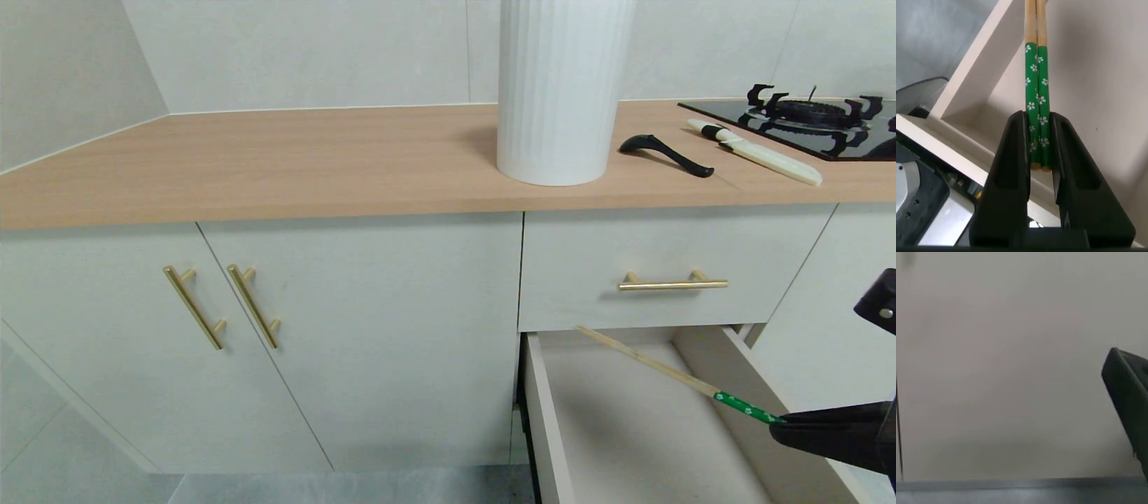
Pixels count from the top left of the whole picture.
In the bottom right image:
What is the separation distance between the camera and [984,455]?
2.265ft

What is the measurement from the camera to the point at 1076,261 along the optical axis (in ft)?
1.571

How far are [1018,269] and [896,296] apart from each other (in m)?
0.134

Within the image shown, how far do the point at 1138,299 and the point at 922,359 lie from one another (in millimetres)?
260

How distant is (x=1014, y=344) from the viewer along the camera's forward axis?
0.541m

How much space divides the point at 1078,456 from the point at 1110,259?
35.8cm

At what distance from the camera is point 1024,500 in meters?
0.865

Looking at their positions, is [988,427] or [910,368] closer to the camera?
[910,368]

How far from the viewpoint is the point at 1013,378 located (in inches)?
22.87

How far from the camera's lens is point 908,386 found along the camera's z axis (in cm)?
54.9

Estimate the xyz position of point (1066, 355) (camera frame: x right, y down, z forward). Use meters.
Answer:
(0.053, -0.029, 0.573)

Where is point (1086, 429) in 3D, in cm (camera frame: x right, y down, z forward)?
(9.2, 7.8, 69.1)

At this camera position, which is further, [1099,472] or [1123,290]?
[1099,472]

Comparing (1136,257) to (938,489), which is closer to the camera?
(1136,257)

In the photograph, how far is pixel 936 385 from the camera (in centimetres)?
55.9

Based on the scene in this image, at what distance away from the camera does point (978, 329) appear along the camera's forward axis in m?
0.510

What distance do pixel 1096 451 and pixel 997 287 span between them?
0.369 metres
